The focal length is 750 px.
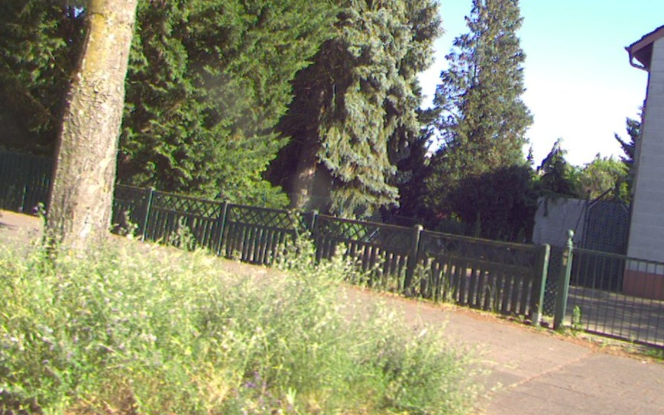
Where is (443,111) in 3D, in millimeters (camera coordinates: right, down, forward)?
(4317, -3533, 28636)

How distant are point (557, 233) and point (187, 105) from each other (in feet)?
55.9

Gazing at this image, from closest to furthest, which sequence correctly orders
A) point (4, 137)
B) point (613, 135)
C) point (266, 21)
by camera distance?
point (266, 21) → point (4, 137) → point (613, 135)

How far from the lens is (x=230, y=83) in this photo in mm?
13883

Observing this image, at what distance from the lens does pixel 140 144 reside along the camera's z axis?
14.6 meters

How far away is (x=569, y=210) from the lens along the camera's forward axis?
89.6ft

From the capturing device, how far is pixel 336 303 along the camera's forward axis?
17.5ft

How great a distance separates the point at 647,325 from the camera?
11.9m

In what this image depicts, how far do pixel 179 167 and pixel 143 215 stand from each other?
3.57ft

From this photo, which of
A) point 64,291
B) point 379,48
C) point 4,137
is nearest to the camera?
point 64,291

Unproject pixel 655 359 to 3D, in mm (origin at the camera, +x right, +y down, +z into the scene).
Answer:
(3671, 1659, 8262)

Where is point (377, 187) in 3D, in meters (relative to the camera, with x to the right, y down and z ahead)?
(1.27, -0.53, 20.65)

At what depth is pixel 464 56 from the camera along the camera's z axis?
29.3 m

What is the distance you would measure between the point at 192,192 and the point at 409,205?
1765cm

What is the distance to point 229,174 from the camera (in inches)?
575

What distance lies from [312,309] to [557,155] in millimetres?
25647

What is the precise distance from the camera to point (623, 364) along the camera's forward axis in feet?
25.9

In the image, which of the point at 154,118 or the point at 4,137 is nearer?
the point at 154,118

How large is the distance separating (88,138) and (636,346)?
6.47m

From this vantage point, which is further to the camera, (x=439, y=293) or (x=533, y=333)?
(x=439, y=293)

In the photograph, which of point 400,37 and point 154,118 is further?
point 400,37

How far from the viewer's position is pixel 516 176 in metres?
27.2

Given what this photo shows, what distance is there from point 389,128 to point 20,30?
1029 centimetres
